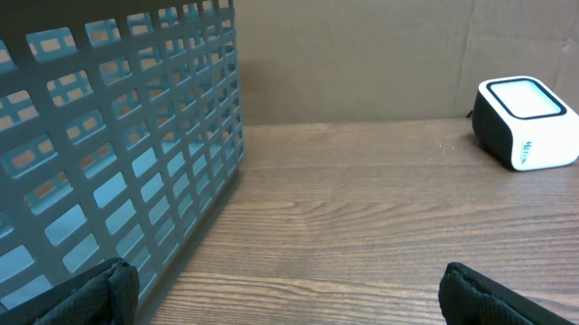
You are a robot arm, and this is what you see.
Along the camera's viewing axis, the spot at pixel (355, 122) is 0.607 m out.
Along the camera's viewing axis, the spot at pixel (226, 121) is 0.372 m out.
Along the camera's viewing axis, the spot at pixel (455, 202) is 0.376 m out.
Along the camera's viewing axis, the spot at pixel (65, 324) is 0.068 m out.
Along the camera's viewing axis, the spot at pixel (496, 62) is 0.525 m out.
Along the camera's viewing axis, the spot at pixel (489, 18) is 0.496 m out.
